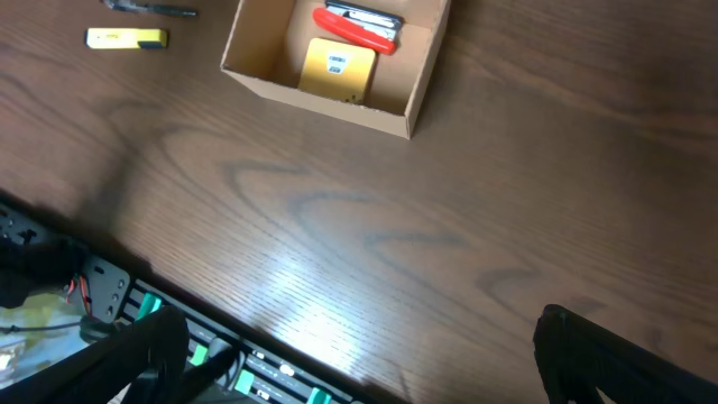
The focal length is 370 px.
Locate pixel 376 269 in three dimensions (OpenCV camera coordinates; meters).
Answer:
(0.024, 0.080, 0.422)

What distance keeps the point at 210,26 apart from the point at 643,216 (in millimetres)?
551

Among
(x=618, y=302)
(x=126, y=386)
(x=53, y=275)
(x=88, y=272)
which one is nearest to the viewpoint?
(x=126, y=386)

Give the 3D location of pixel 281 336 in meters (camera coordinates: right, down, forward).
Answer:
(-0.090, 0.164, 0.439)

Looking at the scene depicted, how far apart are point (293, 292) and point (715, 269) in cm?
44.7

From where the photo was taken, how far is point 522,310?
395 mm

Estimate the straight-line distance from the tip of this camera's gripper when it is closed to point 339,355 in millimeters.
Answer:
363

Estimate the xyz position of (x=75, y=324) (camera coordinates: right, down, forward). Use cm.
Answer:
(-34.0, 15.1, 43.8)

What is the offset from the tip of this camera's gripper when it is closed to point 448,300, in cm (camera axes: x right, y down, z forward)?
(10.4, 7.7, 31.3)

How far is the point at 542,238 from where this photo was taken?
0.394m

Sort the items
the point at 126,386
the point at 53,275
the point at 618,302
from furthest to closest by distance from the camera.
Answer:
the point at 53,275, the point at 618,302, the point at 126,386

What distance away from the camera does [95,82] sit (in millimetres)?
488

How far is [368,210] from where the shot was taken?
0.425m

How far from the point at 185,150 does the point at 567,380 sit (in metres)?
0.478

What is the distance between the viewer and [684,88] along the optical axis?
376 millimetres

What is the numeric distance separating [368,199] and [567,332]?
1.142ft

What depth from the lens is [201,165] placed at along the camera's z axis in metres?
0.460

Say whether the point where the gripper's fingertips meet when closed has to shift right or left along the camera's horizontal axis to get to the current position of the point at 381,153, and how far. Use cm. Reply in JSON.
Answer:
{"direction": "right", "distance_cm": 3.1}

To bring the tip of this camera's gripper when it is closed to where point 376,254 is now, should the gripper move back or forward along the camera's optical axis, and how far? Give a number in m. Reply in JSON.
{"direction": "forward", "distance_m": 0.328}

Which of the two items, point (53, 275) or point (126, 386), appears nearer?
point (126, 386)

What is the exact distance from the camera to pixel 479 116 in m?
0.408

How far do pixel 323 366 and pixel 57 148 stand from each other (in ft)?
1.518

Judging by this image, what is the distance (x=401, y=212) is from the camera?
0.419 meters

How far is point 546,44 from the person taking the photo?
0.398m

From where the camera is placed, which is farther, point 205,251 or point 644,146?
point 205,251

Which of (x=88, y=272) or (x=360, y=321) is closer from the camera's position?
(x=360, y=321)

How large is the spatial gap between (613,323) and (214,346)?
17.43 inches
